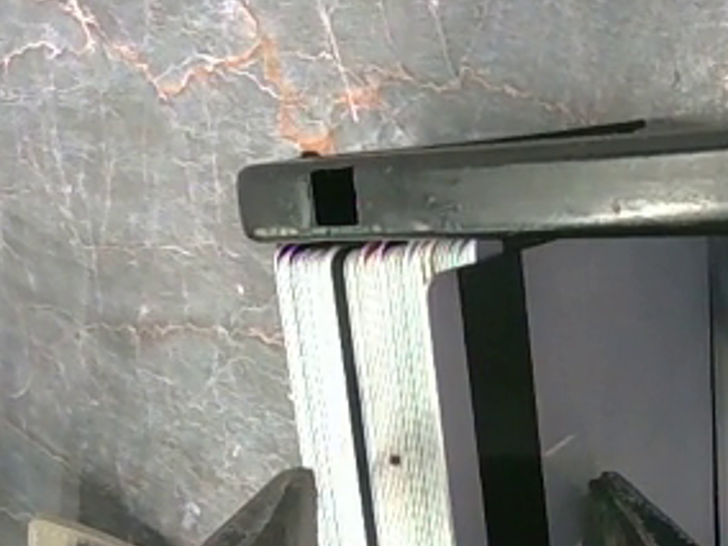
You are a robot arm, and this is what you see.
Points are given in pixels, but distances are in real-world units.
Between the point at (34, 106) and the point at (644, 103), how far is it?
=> 0.183 m
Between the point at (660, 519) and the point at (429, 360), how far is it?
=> 0.039 m
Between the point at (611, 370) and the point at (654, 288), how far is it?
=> 0.016 m
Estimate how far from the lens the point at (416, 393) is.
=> 0.143 m
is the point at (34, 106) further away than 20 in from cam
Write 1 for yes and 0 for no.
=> 0
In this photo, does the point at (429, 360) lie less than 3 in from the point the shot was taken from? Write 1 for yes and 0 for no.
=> 0
